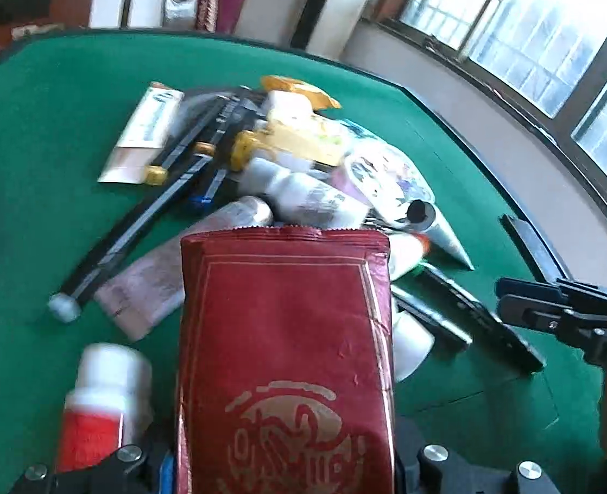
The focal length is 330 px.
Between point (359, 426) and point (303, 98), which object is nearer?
point (359, 426)

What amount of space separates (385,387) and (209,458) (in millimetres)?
49

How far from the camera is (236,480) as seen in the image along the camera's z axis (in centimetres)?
6.4

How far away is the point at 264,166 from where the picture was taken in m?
0.204

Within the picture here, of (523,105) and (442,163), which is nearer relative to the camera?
(442,163)

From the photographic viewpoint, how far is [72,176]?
18.6 centimetres

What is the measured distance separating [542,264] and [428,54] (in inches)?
59.41

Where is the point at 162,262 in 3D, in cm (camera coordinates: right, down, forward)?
(-7.0, 0.6, 15.5)

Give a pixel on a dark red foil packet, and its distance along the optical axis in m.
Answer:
(284, 413), 0.074 m

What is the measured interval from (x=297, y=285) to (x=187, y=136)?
183mm

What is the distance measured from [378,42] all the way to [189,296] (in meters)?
2.087

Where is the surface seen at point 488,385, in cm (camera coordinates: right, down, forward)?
(12.8, 8.8, 18.8)

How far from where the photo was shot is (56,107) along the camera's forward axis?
0.240 meters

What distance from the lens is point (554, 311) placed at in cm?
15.8

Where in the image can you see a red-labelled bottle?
(99,408)

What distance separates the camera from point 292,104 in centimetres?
27.6

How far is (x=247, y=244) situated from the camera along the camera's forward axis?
0.108 meters

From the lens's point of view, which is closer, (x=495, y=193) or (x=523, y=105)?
(x=495, y=193)

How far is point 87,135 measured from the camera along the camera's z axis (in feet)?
0.727
